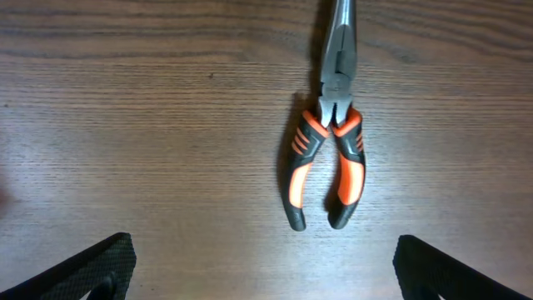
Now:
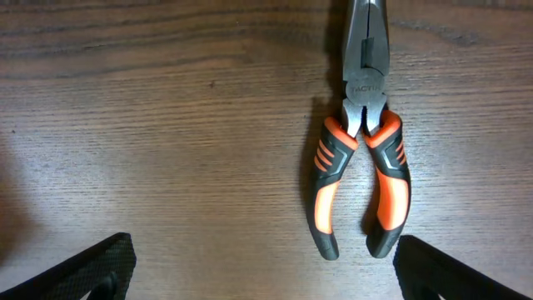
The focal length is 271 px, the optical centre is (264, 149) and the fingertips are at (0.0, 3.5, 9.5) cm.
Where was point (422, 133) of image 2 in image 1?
[376, 128]
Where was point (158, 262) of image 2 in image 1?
[140, 238]
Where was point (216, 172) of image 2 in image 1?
[205, 153]
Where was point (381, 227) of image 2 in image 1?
[341, 203]
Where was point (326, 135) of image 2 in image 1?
[304, 124]
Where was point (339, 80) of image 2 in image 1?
[317, 81]
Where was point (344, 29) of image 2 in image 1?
[324, 41]
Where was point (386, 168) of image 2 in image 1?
[348, 154]
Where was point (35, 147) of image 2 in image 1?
[27, 122]
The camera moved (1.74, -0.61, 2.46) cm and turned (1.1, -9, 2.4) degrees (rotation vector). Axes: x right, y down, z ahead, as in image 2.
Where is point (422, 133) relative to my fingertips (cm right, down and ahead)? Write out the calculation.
In image 1: (376, 128)
Lens distortion: small
Corrected for the turn = (376, 128) rotated by (-1.1, 9, -2.4) degrees = (429, 126)
Shift in x = 429 - 422 = 7 px, too small to triangulate
Depth ≈ 13.6 cm
Right of the camera = (x - centre x) × depth / focal length = (422 - 264) × 13.6 / 271 = 7.9 cm
Down from the camera = (y - centre y) × depth / focal length = (133 - 149) × 13.6 / 271 = -0.8 cm
Offset = (right, down, depth) - fingertips = (7.9, -0.8, 13.6) - (0.0, 3.5, 9.5) = (7.9, -4.3, 4.1) cm
Between the fingers? no
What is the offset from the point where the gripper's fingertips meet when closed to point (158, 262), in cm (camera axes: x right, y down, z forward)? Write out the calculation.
In image 1: (140, 238)
Lens distortion: small
Corrected for the turn = (140, 238) rotated by (-1.1, 9, -2.4) degrees = (191, 243)
Shift in x = 191 - 158 = 33 px
Pixels from centre = 191 - 264 = -73 px
Depth = (focal length × move right - pixels from centre × move ahead) / shift = (271 × 1.74 - (-73) × 2.46) / 33 = (471.54 - (-179.58)) / 33 = 651.12 / 33 = 19.7 cm
Right of the camera ≈ -7.8 cm
Down from the camera ≈ 8.4 cm
Offset = (right, down, depth) - fingertips = (-7.8, 8.4, 19.7) - (0.0, 3.5, 9.5) = (-7.8, 4.9, 10.2) cm
Between the fingers? no
